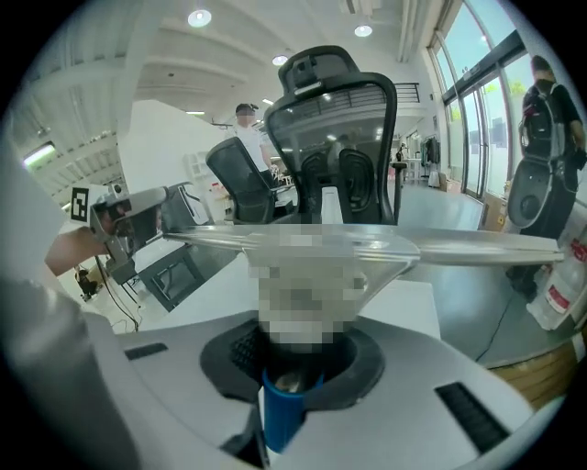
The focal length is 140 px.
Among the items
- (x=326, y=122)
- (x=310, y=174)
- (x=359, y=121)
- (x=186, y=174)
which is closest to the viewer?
(x=359, y=121)

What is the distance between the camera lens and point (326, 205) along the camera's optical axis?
0.543m

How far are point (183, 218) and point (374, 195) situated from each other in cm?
269.5

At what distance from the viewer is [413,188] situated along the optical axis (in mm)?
3233

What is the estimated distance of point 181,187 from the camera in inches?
74.57

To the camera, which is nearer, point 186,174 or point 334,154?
point 334,154

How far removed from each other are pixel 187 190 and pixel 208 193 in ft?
4.746

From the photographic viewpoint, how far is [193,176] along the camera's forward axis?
2.927m

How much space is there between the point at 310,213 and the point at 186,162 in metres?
3.902

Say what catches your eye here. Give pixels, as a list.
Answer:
- blue handle (282, 405)

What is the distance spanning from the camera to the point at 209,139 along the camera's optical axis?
10.597 ft

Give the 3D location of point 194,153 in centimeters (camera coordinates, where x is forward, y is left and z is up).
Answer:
(288.3, 268.6, 219.2)

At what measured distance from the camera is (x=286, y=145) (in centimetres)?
54.7

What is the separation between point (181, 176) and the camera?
2.642 metres

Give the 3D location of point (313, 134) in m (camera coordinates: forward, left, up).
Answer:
(0.466, -0.067, 0.395)

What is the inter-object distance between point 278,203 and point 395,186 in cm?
72.6

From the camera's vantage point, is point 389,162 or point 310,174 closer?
point 389,162

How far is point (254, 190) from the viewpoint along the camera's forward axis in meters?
0.861
